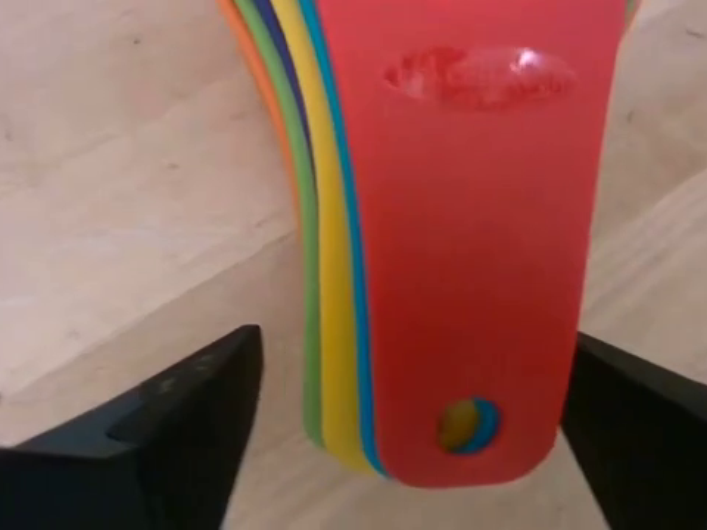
Query: For this image, determine the depth of the spot at (572, 212).
Result: About 72 millimeters.
Query: For this image, determine the depth of the spot at (432, 271).
Result: About 72 millimeters.
Query: For this image, determine the depth of the spot at (449, 346).
Result: About 75 millimeters.
Query: For this image, determine the depth of the spot at (614, 165).
Result: About 141 millimeters.
Query: For this image, determine the depth of the spot at (396, 162).
Result: About 68 millimeters.
Query: For this image, determine the depth of the spot at (22, 87).
Result: About 130 millimeters.
Query: Say how far the spot at (572, 212) is from the spot at (22, 87).
Result: The distance is about 142 millimeters.
Query: Give the 3D distance separating the spot at (396, 162) and the spot at (614, 165).
Result: Estimated: 104 millimeters.
